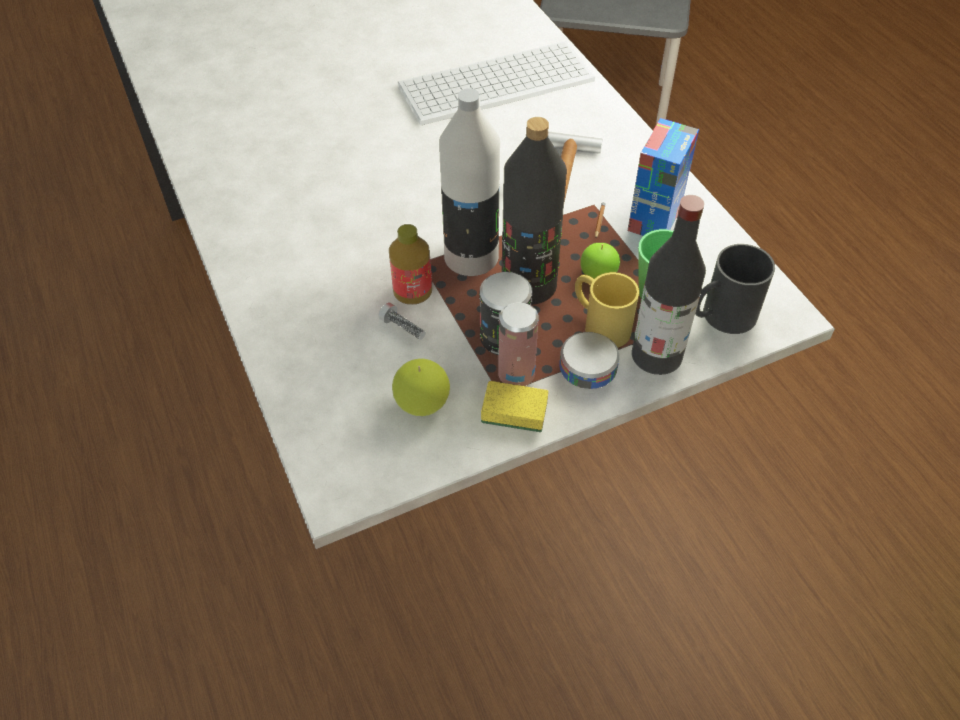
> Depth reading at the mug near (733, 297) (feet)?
about 4ft
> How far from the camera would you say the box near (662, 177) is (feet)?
about 5ft
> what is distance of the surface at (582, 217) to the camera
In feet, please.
about 5ft
